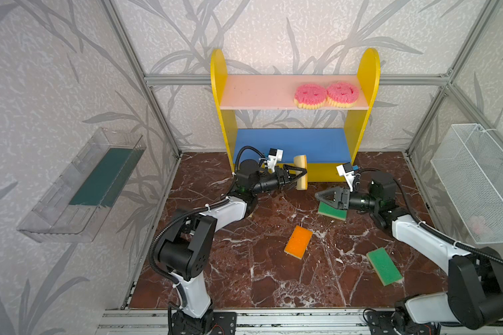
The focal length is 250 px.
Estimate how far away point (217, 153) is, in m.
1.234
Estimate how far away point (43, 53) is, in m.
0.583
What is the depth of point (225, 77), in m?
0.928
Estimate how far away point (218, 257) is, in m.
0.891
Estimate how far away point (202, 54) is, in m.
0.908
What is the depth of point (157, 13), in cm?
80.2
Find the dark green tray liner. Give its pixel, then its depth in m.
(112, 173), 0.661 m
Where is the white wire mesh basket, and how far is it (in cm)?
(499, 204), 62.5 cm
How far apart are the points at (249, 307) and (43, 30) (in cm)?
92.3
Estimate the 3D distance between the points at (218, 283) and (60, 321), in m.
0.409
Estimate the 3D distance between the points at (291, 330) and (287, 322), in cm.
2.7
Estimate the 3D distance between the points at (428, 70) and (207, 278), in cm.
113.7
